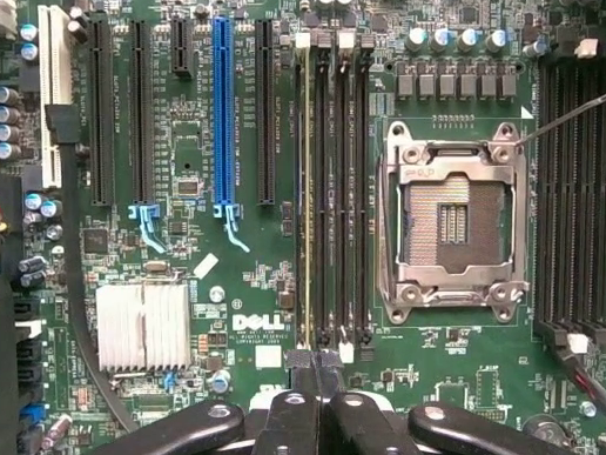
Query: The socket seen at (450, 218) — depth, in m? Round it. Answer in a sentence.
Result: The distance between the lens and the socket seen at (450, 218) is 0.24 m.
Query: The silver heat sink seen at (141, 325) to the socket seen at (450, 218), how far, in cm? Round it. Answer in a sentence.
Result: The distance of the silver heat sink seen at (141, 325) from the socket seen at (450, 218) is about 17 cm.
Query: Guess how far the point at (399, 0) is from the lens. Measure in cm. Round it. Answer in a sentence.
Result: Looking through the camera, the point at (399, 0) is about 23 cm away.
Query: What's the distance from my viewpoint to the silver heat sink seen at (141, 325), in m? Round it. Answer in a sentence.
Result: The silver heat sink seen at (141, 325) has a depth from the camera of 0.23 m.
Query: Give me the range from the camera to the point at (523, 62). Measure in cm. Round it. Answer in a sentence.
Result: The range from the camera to the point at (523, 62) is 24 cm.
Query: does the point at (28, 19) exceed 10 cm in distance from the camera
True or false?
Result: true
